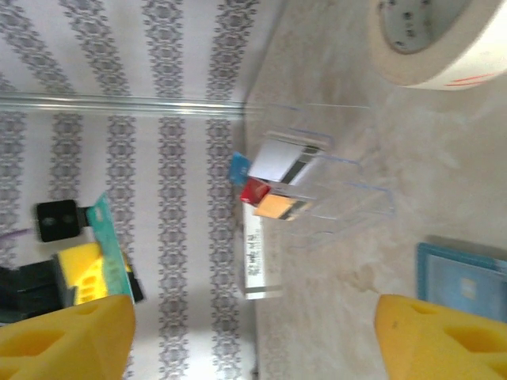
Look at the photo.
Prompt: Self-check: in my camera frame, up or down to aim at the tape roll seen at <407, 28>?
Response: up

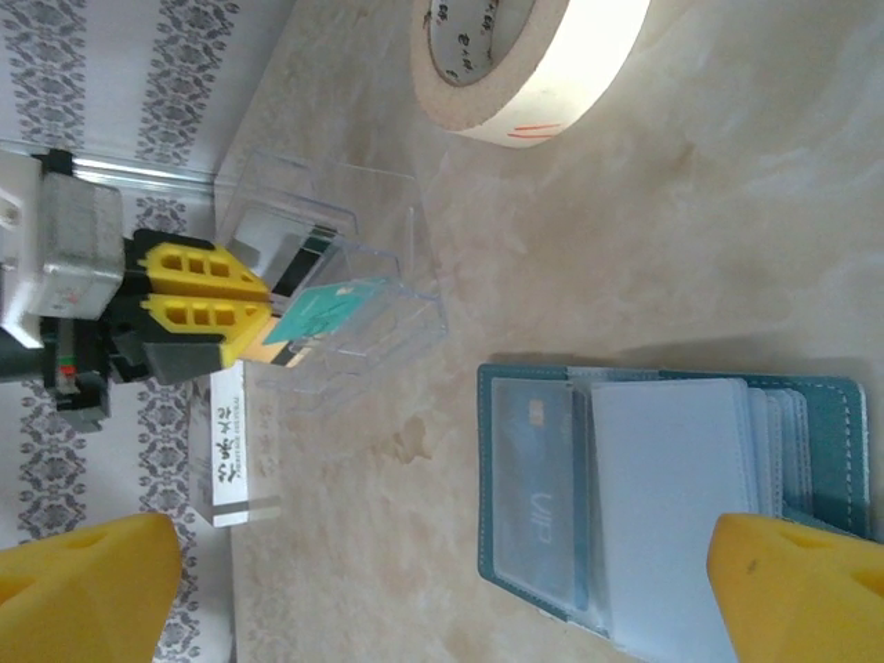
Prompt: Self-check: in my camera frame, up or down to aim at the tape roll seen at <507, 72>?
Response: up

